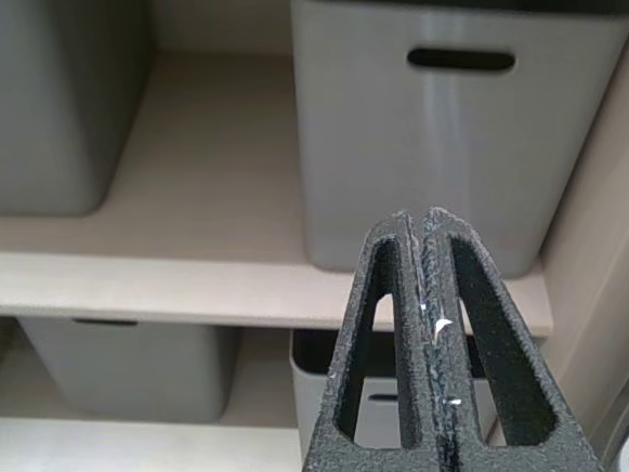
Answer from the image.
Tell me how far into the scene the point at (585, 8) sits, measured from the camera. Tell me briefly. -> The distance from the camera to the point at (585, 8) is 498 mm.
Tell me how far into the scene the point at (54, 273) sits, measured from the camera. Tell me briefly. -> The distance from the camera to the point at (54, 273) is 708 mm.
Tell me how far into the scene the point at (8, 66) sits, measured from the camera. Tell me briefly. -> The distance from the camera to the point at (8, 66) is 609 mm.
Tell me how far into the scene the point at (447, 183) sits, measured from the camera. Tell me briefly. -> The distance from the camera to the point at (447, 183) is 602 mm.
